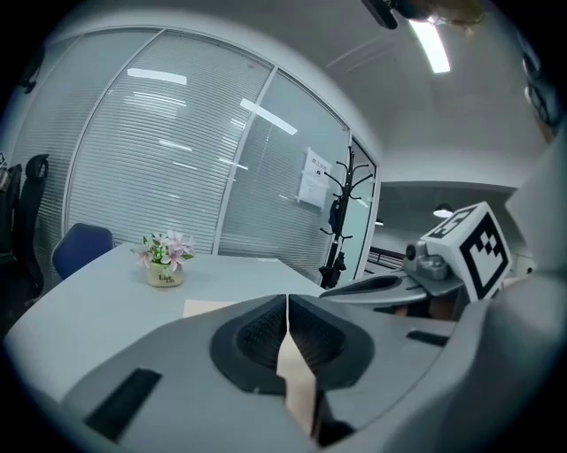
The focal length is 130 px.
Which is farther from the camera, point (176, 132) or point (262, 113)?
point (262, 113)

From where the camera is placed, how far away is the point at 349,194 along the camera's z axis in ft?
3.045

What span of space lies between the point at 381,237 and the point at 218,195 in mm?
6285

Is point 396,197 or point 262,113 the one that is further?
point 396,197

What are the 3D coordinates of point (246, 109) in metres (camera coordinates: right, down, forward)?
(-0.255, -0.799, 0.708)

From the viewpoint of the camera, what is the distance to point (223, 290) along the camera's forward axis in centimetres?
41.6

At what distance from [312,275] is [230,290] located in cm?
98.7

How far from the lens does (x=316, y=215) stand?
1171mm

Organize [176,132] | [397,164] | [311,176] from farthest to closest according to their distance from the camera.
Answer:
1. [397,164]
2. [311,176]
3. [176,132]

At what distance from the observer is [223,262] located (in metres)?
0.665

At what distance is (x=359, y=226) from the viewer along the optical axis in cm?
168.0

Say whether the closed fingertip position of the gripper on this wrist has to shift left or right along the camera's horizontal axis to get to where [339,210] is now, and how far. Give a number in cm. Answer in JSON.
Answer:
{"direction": "right", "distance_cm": 41.0}

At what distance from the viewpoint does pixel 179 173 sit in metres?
0.591

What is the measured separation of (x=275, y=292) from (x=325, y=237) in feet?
2.986

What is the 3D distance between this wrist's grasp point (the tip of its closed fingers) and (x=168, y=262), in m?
0.362

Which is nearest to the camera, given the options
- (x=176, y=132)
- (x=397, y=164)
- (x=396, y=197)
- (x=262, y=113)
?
(x=176, y=132)

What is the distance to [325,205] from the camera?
121.1 cm

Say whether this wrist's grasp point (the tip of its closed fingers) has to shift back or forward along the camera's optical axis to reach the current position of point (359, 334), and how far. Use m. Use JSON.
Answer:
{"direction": "back", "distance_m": 0.061}

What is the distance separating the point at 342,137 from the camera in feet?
4.054

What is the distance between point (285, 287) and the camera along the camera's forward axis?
0.553 meters

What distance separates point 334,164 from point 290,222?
76.9cm

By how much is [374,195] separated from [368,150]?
2.180 feet

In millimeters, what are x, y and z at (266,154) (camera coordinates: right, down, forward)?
(-125, -501, 847)

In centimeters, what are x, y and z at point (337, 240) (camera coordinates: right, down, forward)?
(39.8, 10.2, 94.3)

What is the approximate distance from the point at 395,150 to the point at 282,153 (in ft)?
6.999

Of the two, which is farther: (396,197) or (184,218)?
(396,197)

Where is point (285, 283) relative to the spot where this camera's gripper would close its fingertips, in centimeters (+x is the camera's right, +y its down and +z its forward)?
(-0.2, 21.6, 48.7)
